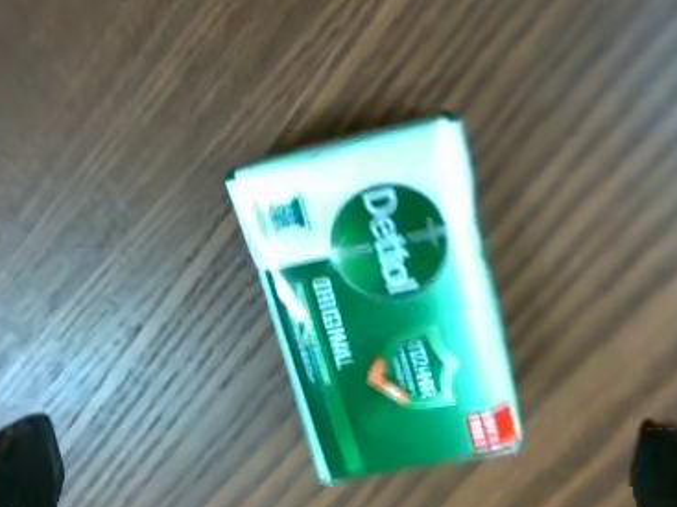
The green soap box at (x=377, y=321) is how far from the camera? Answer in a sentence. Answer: The green soap box at (x=377, y=321) is at a depth of 5.8 in.
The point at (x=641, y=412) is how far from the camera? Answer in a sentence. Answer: The point at (x=641, y=412) is at a depth of 6.8 in.
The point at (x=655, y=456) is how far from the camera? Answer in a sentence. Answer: The point at (x=655, y=456) is at a depth of 3.5 in.
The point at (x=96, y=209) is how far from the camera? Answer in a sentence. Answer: The point at (x=96, y=209) is at a depth of 6.9 in.
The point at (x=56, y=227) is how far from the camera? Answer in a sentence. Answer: The point at (x=56, y=227) is at a depth of 7.0 in.
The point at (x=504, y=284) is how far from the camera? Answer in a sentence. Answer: The point at (x=504, y=284) is at a depth of 6.6 in.
